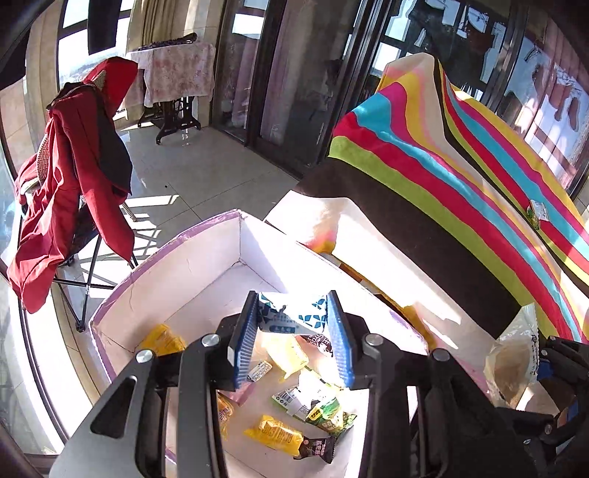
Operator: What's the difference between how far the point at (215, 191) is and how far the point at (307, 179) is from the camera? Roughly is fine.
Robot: 0.95 m
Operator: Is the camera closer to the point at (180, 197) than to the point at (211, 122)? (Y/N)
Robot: Y
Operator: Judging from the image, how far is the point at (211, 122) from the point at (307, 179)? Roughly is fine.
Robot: 1.87 m
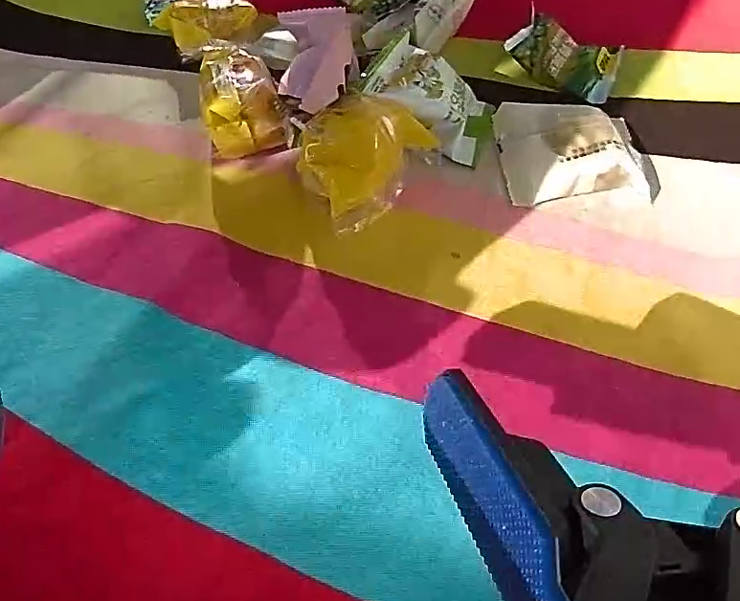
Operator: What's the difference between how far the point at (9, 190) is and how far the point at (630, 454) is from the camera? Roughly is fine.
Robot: 0.08 m
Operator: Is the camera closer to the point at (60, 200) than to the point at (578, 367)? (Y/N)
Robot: N
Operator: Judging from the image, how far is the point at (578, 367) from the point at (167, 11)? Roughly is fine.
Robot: 0.32 m
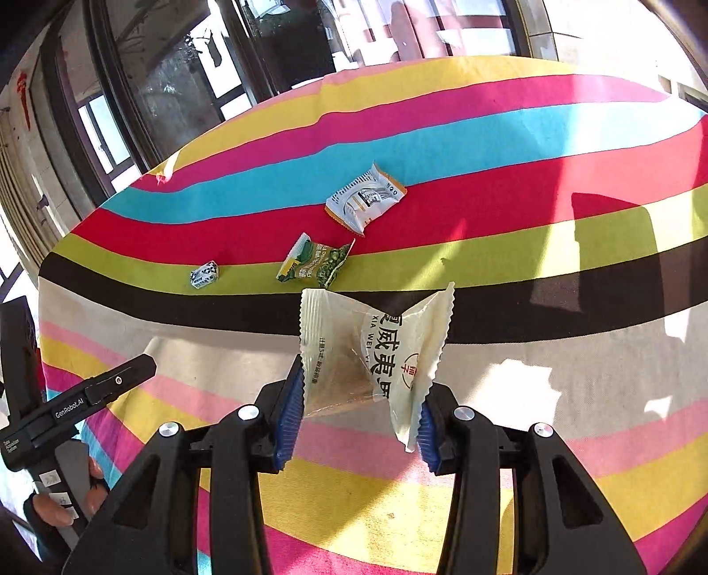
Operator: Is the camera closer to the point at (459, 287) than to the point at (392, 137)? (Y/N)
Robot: Y
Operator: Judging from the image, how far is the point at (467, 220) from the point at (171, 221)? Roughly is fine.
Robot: 0.41 m
